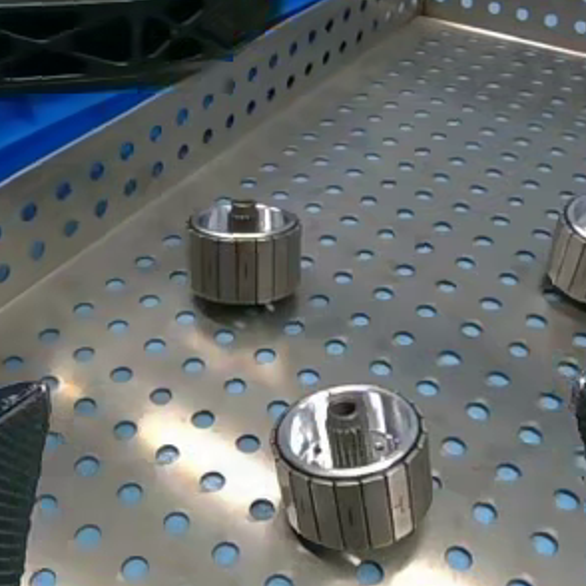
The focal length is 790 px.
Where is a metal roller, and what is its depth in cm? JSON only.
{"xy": [349, 445], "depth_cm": 18.5}
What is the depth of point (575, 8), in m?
0.38
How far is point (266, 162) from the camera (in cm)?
32.7
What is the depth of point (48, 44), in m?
0.16
